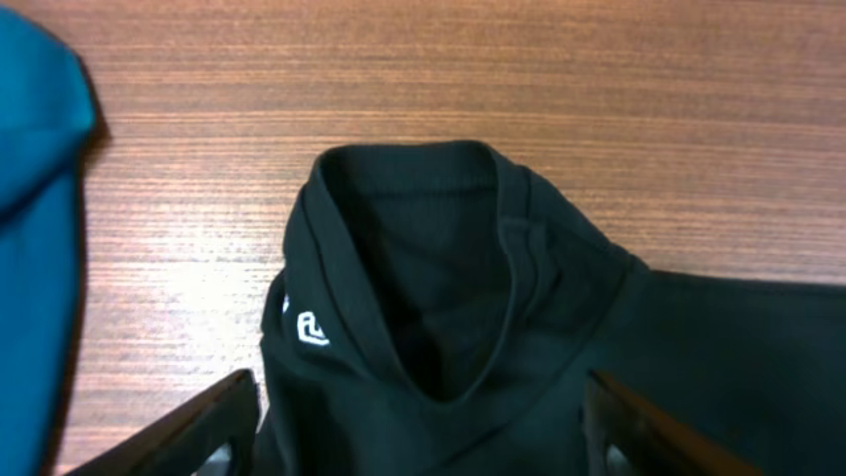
Query: if the hand moves 200 mm straight ahead, does it still fall short of the blue garment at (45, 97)
Answer yes or no.
Result: no
Query: Am I to the right of the cloth at (456, 295), meaning I should slide left? Answer yes or no.
Result: no
Query: sideways move needed to align with the blue garment?
Result: left by 171 mm
Query: How far ahead of the fingertips, along the approach axis, is the cloth at (456, 295)?
Result: ~78 mm
